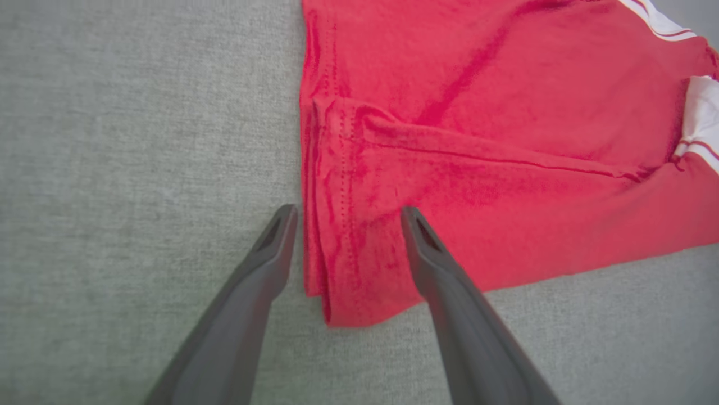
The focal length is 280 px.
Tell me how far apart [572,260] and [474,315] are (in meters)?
0.120

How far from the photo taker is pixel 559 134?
0.531 feet

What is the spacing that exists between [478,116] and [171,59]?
0.498 ft

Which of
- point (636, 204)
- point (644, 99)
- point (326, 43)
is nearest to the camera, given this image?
point (326, 43)

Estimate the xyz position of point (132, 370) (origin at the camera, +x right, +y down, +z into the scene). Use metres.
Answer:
(-0.077, 0.059, 0.089)

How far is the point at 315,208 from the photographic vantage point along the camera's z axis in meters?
0.112

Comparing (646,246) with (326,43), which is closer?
(326,43)

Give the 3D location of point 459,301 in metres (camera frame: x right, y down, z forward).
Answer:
(0.025, 0.026, 0.068)

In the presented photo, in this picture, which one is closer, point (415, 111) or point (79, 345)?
point (79, 345)

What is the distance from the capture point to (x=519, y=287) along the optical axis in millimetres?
136

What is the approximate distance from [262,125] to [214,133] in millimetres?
19

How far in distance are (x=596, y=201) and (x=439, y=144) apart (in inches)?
4.13

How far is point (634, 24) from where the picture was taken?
223mm

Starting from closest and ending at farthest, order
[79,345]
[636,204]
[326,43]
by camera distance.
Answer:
1. [79,345]
2. [326,43]
3. [636,204]

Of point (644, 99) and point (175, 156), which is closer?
point (175, 156)

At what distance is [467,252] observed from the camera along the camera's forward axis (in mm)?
127

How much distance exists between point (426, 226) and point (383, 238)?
0.100ft

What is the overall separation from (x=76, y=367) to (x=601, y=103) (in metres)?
0.304

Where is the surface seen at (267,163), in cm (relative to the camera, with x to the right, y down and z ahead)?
(-3.8, -1.4, 11.5)

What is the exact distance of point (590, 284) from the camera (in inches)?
5.86

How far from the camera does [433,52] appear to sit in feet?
0.498

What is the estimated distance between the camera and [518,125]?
0.156 metres

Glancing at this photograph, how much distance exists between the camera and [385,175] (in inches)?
4.89
